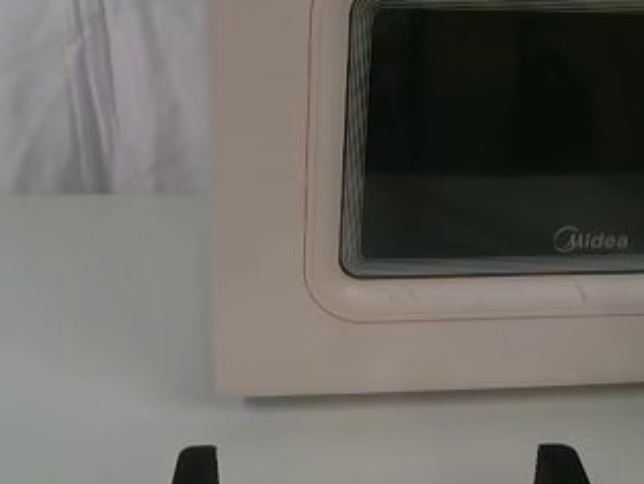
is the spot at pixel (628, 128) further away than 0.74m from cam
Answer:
no
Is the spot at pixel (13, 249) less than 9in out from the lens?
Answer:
no
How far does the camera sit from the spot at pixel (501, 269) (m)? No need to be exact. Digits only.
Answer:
0.37
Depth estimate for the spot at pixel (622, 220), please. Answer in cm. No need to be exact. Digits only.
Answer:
37
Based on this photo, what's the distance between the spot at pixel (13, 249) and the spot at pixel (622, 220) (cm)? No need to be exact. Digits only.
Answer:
39
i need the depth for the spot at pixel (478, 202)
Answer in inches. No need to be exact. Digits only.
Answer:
14
